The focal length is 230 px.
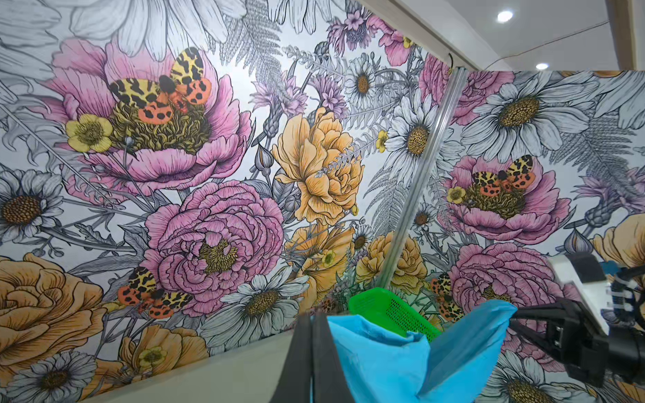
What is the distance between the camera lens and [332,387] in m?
0.062

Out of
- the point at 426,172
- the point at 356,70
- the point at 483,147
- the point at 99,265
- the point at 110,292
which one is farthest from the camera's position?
the point at 426,172

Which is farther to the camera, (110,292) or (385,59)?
(385,59)

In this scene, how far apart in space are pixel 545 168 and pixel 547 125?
0.361ft

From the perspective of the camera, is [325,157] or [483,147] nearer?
[325,157]

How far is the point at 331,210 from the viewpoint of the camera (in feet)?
2.453

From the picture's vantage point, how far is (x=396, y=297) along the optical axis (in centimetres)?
98.9

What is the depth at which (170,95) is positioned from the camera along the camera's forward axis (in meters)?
0.409

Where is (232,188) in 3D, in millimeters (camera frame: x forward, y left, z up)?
(539, 214, 30)

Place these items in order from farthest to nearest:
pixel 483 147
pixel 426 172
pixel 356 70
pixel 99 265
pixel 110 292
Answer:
1. pixel 426 172
2. pixel 483 147
3. pixel 356 70
4. pixel 110 292
5. pixel 99 265

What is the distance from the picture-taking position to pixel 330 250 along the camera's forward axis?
814 millimetres

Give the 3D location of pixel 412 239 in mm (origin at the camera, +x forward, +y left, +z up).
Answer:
(972, -363, -143)

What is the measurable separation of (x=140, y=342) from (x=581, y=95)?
48.27 inches

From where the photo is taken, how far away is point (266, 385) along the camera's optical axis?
0.635 metres

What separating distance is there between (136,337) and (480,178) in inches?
41.40

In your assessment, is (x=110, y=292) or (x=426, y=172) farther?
(x=426, y=172)

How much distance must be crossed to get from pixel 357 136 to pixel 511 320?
513 millimetres

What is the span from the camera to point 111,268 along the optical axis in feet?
1.501

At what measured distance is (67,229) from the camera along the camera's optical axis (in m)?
0.395

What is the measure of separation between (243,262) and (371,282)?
621 mm

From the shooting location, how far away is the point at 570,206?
62.7cm

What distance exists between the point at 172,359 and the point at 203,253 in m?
0.298

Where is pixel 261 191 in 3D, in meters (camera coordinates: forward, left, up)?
(0.586, 0.156, 0.025)
